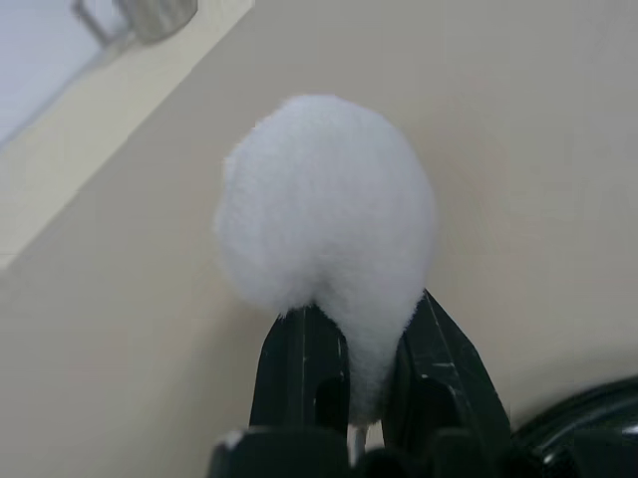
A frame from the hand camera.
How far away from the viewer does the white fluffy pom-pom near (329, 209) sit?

Approximately 64 mm.

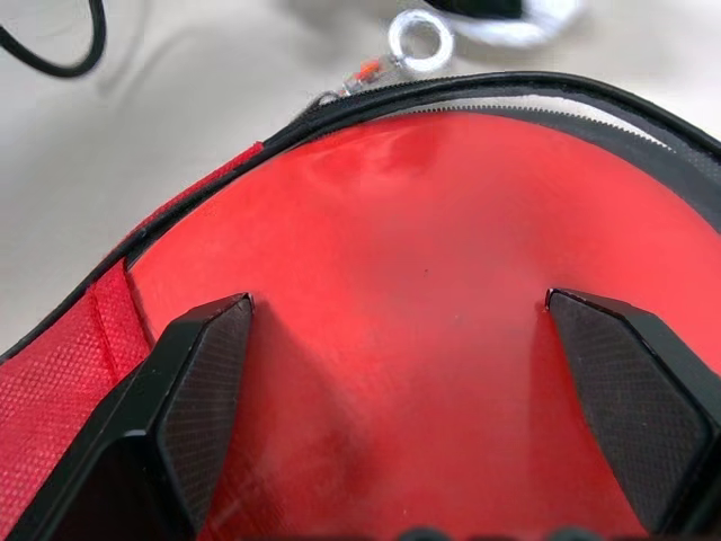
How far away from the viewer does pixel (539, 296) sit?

Approximately 103 mm.

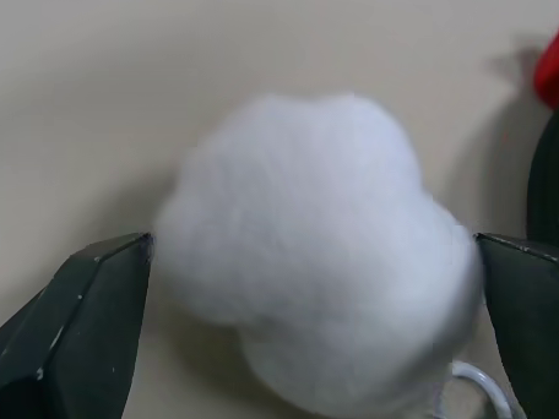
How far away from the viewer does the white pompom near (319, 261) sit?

Approximately 79 mm.

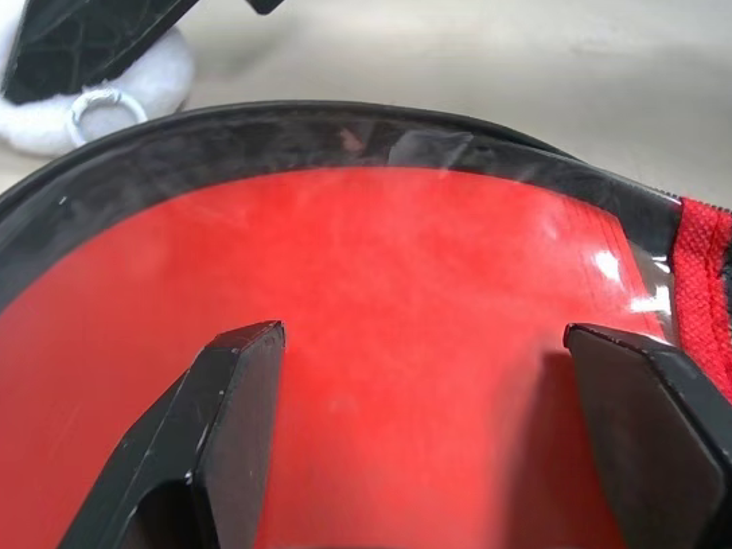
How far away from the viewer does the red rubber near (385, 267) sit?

Approximately 127 mm.

